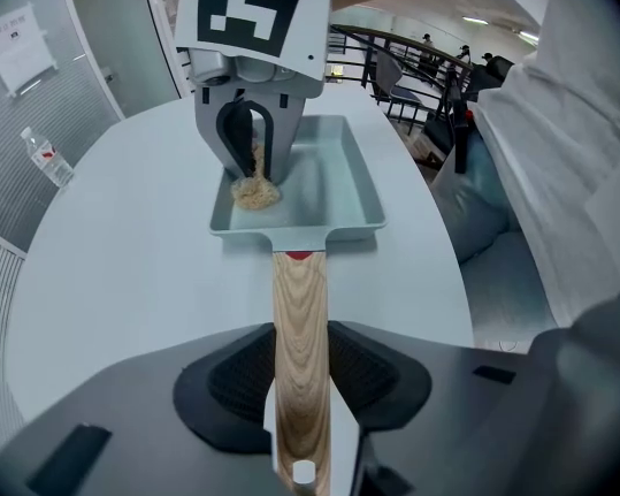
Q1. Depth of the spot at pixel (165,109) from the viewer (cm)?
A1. 30.3 centimeters.

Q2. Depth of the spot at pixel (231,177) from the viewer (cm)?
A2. 17.5 centimeters.

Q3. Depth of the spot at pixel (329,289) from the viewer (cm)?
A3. 15.3 centimeters.

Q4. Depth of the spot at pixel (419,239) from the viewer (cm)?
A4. 17.8 centimeters.

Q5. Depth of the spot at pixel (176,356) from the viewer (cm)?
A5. 11.9 centimeters.

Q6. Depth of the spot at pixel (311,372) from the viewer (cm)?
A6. 8.8 centimeters.

